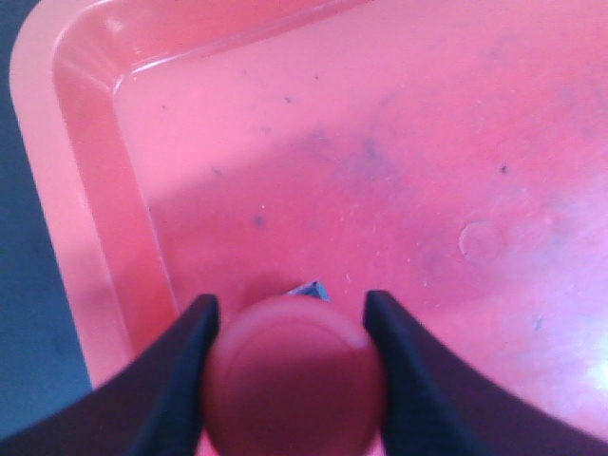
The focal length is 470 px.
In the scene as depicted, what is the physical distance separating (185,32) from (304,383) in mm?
151

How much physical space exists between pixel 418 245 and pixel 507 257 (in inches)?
1.38

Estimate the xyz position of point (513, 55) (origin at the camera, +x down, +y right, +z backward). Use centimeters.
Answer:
(-6.5, 9.2, -20.3)

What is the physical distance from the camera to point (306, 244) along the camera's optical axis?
191mm

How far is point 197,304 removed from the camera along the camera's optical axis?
0.374 ft

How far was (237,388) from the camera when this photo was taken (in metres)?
0.08

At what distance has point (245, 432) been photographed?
9.0 centimetres

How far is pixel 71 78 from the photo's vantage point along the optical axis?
177 mm

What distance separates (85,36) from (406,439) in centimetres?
17.4

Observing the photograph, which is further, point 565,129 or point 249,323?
point 565,129

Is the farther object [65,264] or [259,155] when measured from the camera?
[259,155]

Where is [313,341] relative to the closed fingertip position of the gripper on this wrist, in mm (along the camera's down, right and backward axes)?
(-2, 3, 22)

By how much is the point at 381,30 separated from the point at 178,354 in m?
0.17

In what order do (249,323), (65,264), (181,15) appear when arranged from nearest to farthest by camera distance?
1. (249,323)
2. (65,264)
3. (181,15)

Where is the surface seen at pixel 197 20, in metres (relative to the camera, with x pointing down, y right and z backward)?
(-0.074, -0.039, -0.188)

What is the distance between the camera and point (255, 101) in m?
0.20

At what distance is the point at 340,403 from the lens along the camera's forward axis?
0.311ft

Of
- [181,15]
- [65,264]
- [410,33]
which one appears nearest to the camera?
[65,264]

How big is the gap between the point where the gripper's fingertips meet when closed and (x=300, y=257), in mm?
70

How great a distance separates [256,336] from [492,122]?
0.486 ft

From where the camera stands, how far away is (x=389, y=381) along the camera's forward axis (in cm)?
7.9

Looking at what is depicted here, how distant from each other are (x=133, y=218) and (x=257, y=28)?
0.09m

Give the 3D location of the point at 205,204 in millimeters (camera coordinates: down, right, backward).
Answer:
(-1, -37, -194)

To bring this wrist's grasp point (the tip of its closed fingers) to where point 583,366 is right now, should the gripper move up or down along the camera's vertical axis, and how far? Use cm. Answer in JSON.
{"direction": "down", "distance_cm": 3.0}

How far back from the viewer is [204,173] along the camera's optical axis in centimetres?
19.6

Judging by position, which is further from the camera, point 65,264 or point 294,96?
point 294,96

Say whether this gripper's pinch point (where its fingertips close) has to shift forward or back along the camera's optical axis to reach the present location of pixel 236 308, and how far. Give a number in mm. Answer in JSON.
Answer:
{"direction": "forward", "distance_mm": 66}
